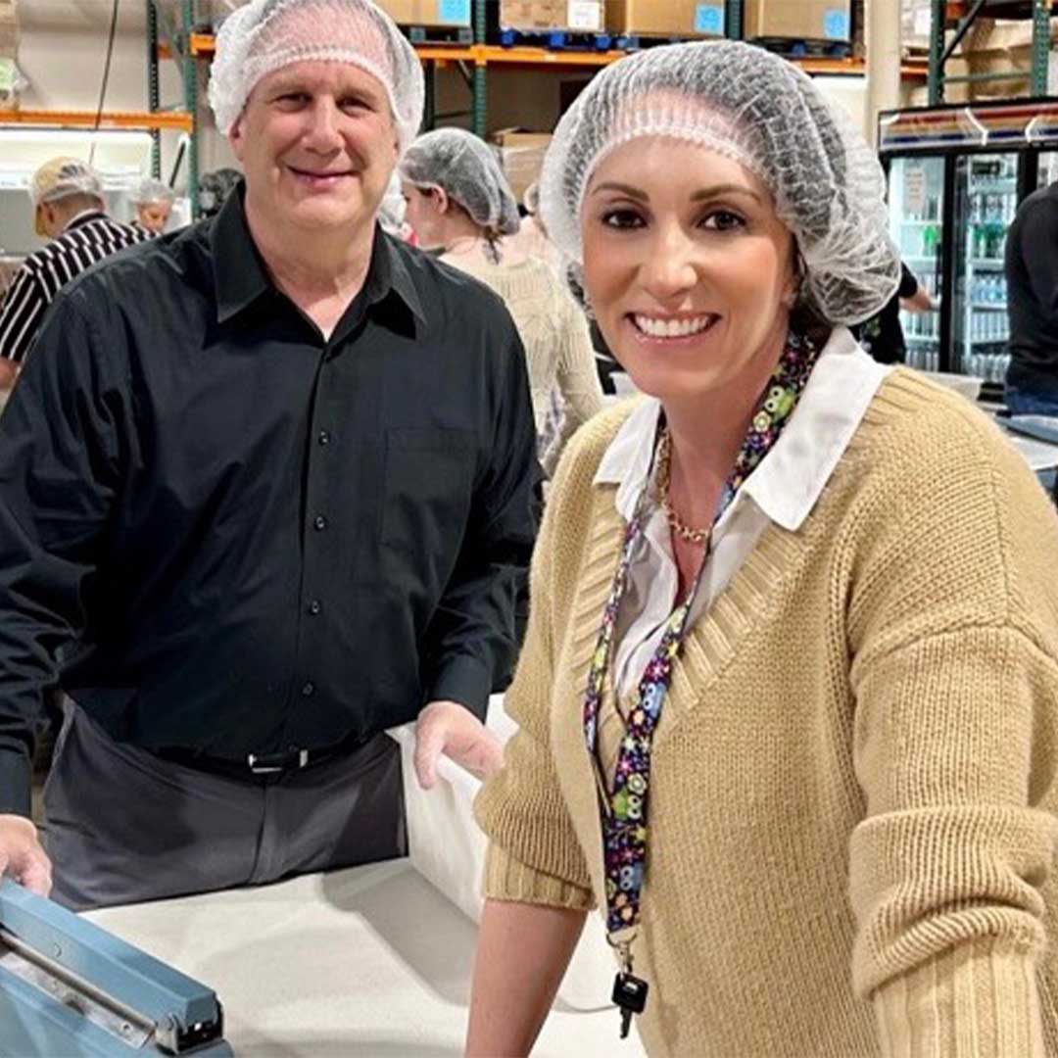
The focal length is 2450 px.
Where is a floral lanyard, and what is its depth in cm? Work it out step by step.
Pixel: (658, 680)
Opposite edges: (621, 1034), (791, 336)
Size in pixels = √((791 − 621)² + (1034 − 336)²) = 718 px
True size ≈ 52.1 cm
Distance = focal length × true size ÷ size in pixels = 2450 × 52.1 ÷ 718 = 177.8 cm
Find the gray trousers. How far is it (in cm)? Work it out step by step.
Pixel: (207, 819)
Opposite edges: (44, 825), (404, 812)
Size in pixels = √((404 − 44)² + (825 − 812)²) = 360 px
True size ≈ 37.2 cm
Distance = focal length × true size ÷ size in pixels = 2450 × 37.2 ÷ 360 = 253.2 cm
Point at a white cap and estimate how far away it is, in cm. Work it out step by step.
Pixel: (749, 135)
Opposite edges: (584, 91), (895, 247)
Size in pixels = √((895 − 584)² + (247 − 91)²) = 348 px
True size ≈ 25.4 cm
Distance = focal length × true size ÷ size in pixels = 2450 × 25.4 ÷ 348 = 178.8 cm
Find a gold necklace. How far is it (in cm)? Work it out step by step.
Pixel: (664, 495)
Opposite edges: (662, 427), (690, 543)
Size in pixels = √((690 − 662)² + (543 − 427)²) = 119 px
True size ≈ 8.9 cm
Distance = focal length × true size ÷ size in pixels = 2450 × 8.9 ÷ 119 = 183.2 cm
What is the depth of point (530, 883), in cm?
195.6
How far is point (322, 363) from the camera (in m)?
2.489
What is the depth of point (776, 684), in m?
1.686
